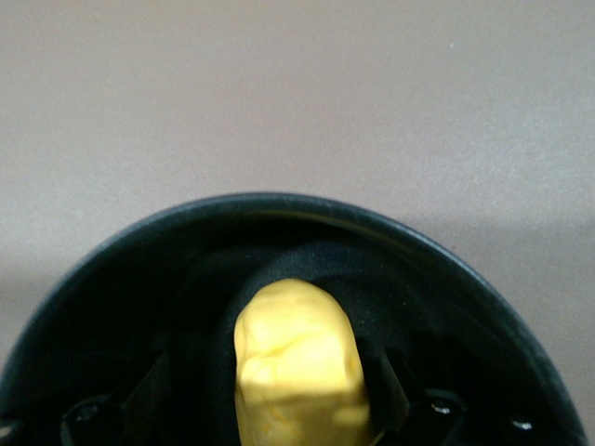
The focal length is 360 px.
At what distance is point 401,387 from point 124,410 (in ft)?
0.29

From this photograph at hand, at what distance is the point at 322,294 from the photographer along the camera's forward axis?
139 mm

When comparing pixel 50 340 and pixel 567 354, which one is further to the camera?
pixel 567 354

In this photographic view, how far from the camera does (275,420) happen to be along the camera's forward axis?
0.401 ft

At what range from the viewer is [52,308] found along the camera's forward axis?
104 millimetres

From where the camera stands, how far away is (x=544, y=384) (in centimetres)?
8.9

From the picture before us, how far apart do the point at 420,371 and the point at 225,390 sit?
9.2cm

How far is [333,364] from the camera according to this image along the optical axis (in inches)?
4.91

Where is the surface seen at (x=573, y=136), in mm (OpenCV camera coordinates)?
(131, -42, 170)

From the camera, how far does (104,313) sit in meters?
0.13

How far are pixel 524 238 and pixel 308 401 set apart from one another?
12.8cm

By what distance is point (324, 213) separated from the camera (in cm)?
9.8

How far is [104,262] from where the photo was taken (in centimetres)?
10.4

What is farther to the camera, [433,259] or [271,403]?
[271,403]

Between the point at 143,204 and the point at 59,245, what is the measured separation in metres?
0.05

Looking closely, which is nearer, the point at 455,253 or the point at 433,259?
the point at 433,259

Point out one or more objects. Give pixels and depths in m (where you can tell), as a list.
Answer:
- pot (279, 224)
- potato (298, 366): 0.125 m

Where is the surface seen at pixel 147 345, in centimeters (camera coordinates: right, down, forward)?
(-6.9, 5.5, 16.2)
